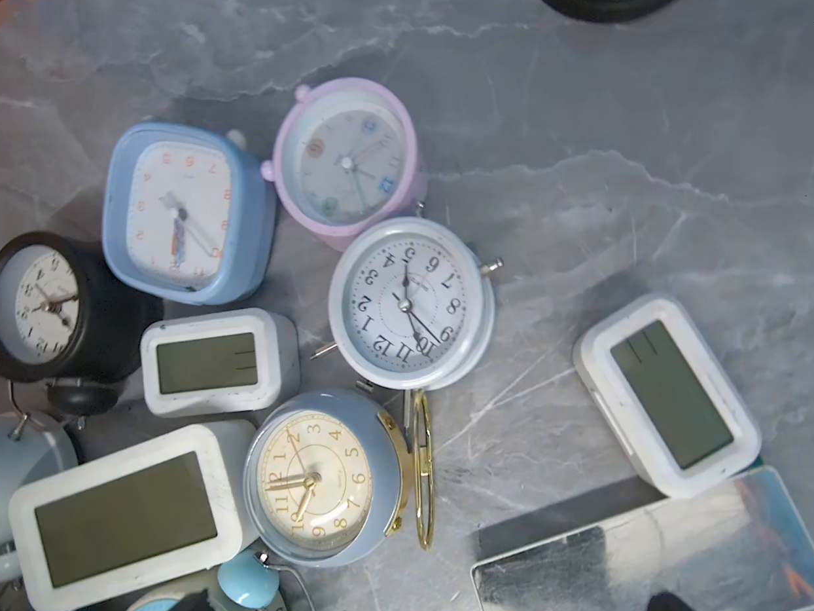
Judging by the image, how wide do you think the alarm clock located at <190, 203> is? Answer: 10.0 centimeters
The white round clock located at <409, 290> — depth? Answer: 23.1 centimeters
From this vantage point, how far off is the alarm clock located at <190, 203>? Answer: 26.1 centimeters
